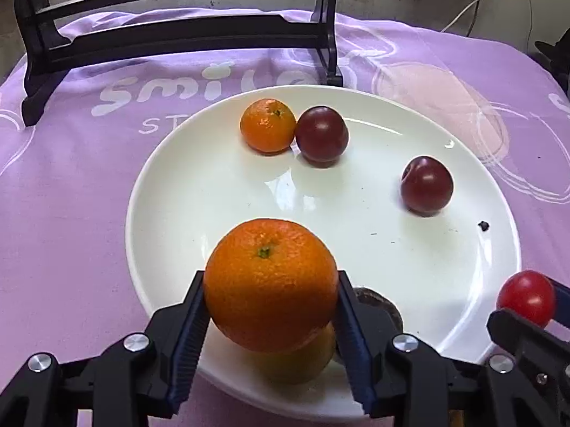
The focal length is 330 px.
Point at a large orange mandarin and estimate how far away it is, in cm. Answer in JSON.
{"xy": [269, 282], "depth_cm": 9.1}
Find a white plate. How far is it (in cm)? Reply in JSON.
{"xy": [443, 270], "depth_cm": 19.4}
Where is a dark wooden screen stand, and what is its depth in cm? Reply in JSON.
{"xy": [53, 54], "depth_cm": 31.6}
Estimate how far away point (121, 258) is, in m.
0.20
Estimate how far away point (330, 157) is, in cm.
23.9
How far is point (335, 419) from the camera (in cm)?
11.5
